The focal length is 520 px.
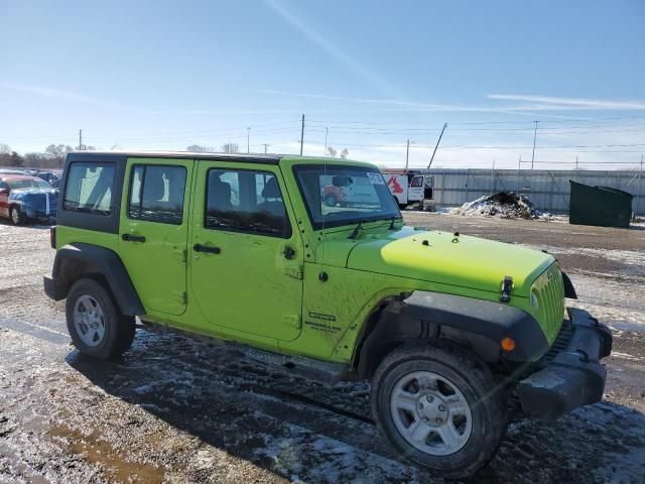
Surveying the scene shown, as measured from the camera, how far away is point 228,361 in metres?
5.17

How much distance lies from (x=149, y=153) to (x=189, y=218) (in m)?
0.84

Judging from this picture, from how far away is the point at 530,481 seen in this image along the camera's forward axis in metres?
3.26

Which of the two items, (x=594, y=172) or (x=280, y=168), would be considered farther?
(x=594, y=172)

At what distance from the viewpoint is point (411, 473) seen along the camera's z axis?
3.34 meters

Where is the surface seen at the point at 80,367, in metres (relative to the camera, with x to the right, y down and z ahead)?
(-2.30, 1.19, 4.98)

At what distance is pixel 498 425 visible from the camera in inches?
124

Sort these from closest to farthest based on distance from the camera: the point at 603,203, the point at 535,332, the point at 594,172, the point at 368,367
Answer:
the point at 535,332 → the point at 368,367 → the point at 603,203 → the point at 594,172

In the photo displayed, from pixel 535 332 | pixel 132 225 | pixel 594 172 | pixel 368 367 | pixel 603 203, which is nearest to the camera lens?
pixel 535 332

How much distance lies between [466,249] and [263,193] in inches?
62.4

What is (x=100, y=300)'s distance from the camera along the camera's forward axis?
504 centimetres

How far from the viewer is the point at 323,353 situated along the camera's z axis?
3805 mm

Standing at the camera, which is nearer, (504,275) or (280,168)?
(504,275)

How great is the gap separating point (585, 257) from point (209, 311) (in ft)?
36.1

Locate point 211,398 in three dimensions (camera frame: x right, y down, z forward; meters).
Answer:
(-0.92, 1.30, 4.34)

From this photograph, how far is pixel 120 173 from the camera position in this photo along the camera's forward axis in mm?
4898

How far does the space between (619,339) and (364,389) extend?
345 centimetres

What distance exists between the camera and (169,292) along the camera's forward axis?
456 centimetres

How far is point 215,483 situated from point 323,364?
41.9 inches

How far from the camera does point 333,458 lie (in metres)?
3.48

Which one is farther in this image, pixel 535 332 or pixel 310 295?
pixel 310 295

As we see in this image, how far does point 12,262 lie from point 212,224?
25.6 ft

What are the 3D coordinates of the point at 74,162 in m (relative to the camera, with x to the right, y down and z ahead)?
(-2.55, -0.81, 5.38)
